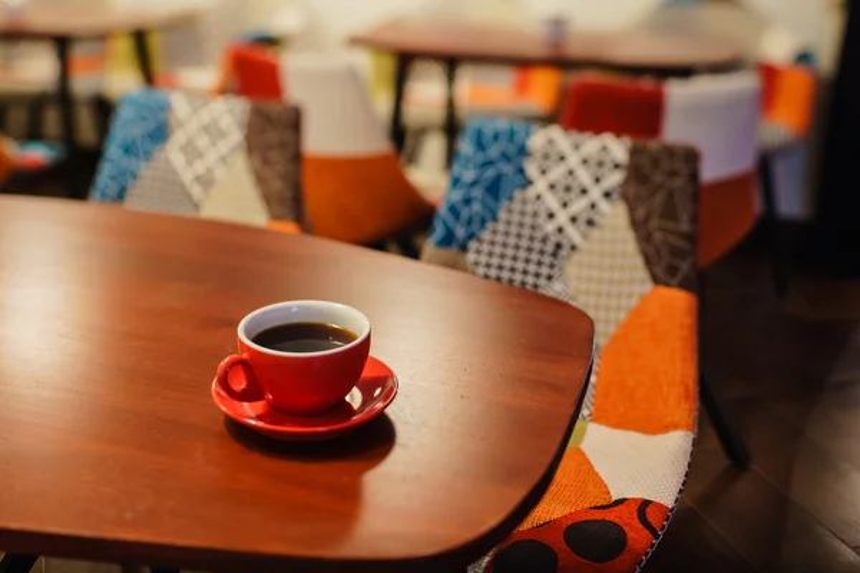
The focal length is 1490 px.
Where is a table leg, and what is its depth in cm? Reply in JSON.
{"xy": [68, 115], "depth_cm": 477.7}
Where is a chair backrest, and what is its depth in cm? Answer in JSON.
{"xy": [204, 158], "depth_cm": 289.3}
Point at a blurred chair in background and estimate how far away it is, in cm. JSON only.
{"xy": [781, 139], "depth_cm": 429.8}
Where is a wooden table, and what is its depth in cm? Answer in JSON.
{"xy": [538, 53], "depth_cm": 414.2}
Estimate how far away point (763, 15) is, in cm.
480.9
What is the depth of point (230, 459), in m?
1.999
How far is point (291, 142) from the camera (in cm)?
287.5
